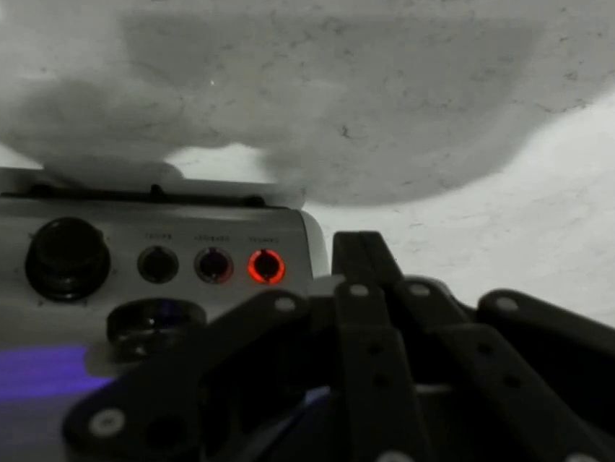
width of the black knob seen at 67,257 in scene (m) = 0.029
